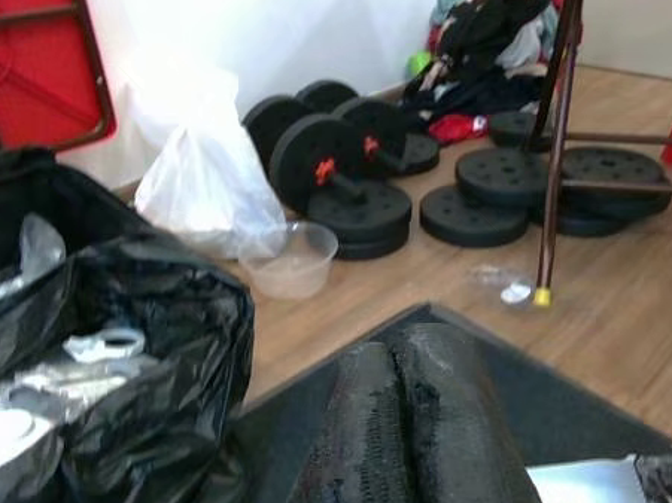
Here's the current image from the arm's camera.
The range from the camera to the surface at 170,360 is 24 inches.
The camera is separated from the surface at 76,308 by 29 inches.
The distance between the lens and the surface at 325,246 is 42 inches.
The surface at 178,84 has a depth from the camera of 46 inches.
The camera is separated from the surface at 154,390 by 24 inches.
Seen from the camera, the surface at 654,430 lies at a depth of 29 inches.
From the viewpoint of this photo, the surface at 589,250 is 42 inches away.
